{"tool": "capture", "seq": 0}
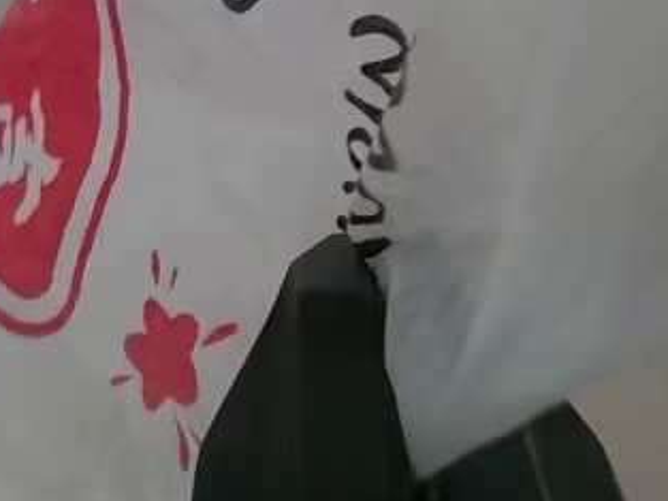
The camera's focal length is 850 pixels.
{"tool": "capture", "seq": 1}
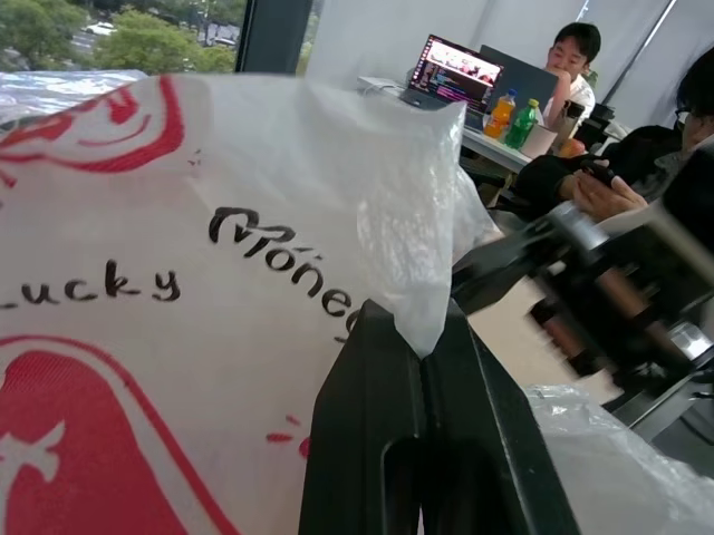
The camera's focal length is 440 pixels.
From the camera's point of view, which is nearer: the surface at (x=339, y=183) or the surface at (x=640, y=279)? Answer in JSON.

{"estimate": "surface at (x=339, y=183)"}

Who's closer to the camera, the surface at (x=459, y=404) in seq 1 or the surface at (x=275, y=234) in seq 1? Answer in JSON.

{"estimate": "surface at (x=459, y=404) in seq 1"}

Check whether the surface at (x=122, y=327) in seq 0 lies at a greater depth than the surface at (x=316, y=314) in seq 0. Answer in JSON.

{"estimate": true}

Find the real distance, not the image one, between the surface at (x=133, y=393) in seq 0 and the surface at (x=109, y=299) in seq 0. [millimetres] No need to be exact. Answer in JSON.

{"estimate_mm": 15}

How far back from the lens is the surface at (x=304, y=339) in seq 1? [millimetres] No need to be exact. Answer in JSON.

{"estimate_mm": 108}

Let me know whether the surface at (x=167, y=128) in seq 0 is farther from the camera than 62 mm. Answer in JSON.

{"estimate": true}

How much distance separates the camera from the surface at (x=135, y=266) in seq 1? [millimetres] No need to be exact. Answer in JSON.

{"estimate_mm": 117}

